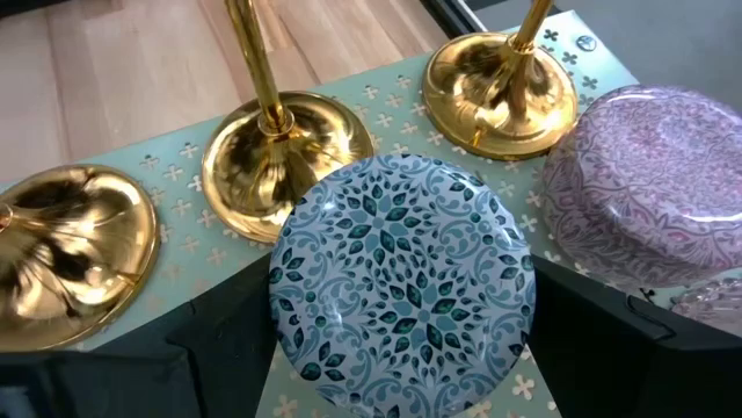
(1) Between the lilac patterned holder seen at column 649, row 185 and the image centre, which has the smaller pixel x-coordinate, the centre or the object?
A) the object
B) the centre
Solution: B) the centre
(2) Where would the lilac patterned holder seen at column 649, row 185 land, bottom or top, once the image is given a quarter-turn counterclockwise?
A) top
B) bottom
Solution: A) top
